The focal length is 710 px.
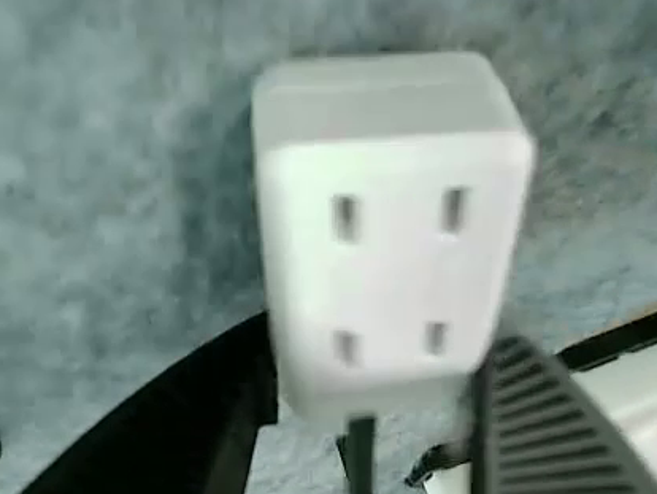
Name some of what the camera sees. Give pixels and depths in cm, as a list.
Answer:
- socket [386, 212]: 7.9 cm

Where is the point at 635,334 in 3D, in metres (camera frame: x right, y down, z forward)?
(0.085, 0.024, 0.202)

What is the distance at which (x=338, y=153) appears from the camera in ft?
0.24

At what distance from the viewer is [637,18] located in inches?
3.79

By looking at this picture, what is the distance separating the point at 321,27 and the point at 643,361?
0.547ft

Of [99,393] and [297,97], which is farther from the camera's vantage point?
[99,393]

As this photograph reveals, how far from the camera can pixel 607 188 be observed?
130 millimetres

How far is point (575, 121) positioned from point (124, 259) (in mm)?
71

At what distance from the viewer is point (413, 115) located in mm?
77

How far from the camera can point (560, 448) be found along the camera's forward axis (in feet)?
0.30

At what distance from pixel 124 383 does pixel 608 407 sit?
137 millimetres

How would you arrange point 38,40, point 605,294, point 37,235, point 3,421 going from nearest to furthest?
point 38,40 < point 37,235 < point 3,421 < point 605,294

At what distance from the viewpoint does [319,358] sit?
0.325 feet

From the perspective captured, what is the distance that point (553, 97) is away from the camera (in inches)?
4.10

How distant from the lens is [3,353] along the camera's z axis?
0.360ft

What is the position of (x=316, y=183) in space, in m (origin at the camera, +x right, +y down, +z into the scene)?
(-0.001, -0.007, 0.076)

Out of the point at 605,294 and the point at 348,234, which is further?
the point at 605,294

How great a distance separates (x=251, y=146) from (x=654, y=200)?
88mm
